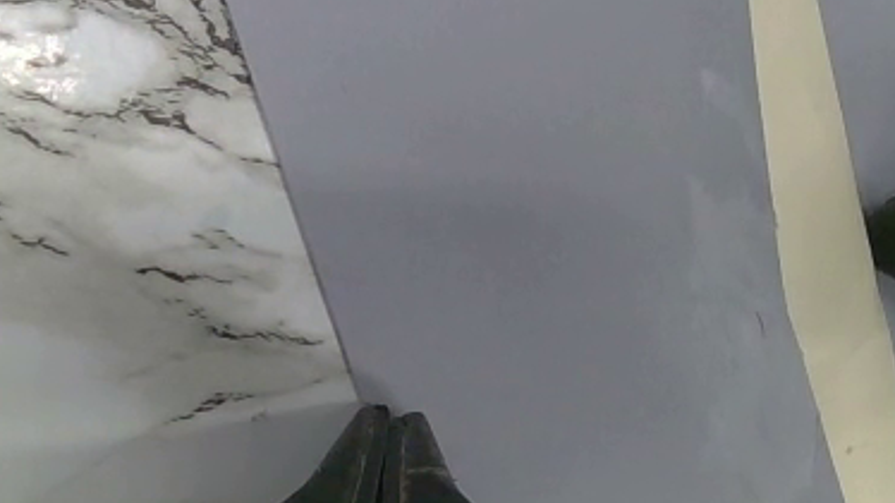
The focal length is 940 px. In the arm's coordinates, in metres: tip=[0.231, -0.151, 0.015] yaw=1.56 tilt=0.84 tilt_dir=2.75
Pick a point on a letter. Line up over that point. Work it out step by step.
Letter: at (831, 331)
Going straight down, the gripper lands at: (379, 429)
Error right in the image ≈ 0.095 m
Error up in the image ≈ 0.011 m
Image right, in the arm's axes = (cos(yaw), sin(yaw)) = (cos(1.56), sin(1.56)) = (0.011, 1.000)
Image up, in the arm's axes = (-sin(yaw), cos(yaw)) = (-1.000, 0.011)
Move = error right × image right + error up × image up = 0.095 × (0.011, 1.000) + 0.011 × (-1.000, 0.011) = (-0.010, 0.095) m
Target = tip + move = (0.231, -0.151) + (-0.010, 0.095) = (0.221, -0.056) m
Length of the move = √((-0.010)² + 0.095²) = 0.096 m
Lined up before moving (within 0.02 m)? 0.096 ≥ 0.02, so no
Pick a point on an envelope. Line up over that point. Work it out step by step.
Envelope: at (568, 188)
Going straight down, the gripper lands at: (379, 429)
Error right in the image ≈ 0.034 m
Error up in the image ≈ 0.039 m
Image right, in the arm's axes = (cos(yaw), sin(yaw)) = (cos(1.56), sin(1.56)) = (0.011, 1.000)
Image up, in the arm's axes = (-sin(yaw), cos(yaw)) = (-1.000, 0.011)
Move = error right × image right + error up × image up = 0.034 × (0.011, 1.000) + 0.039 × (-1.000, 0.011) = (-0.039, 0.034) m
Target = tip + move = (0.231, -0.151) + (-0.039, 0.034) = (0.192, -0.117) m
Length of the move = √((-0.039)² + 0.034²) = 0.052 m
Lined up before moving (within 0.02 m)? 0.052 ≥ 0.02, so no
